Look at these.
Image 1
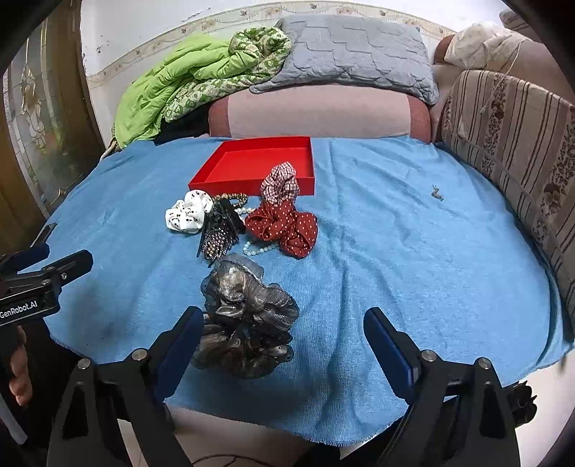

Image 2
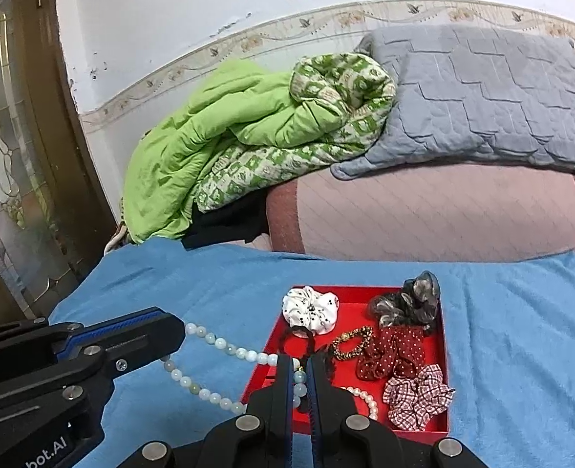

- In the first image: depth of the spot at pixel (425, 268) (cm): 22.9
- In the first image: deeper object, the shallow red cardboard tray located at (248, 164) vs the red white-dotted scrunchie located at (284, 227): shallow red cardboard tray
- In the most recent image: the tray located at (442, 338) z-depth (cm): 32.3
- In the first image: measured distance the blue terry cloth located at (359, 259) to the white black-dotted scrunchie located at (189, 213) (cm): 23.5
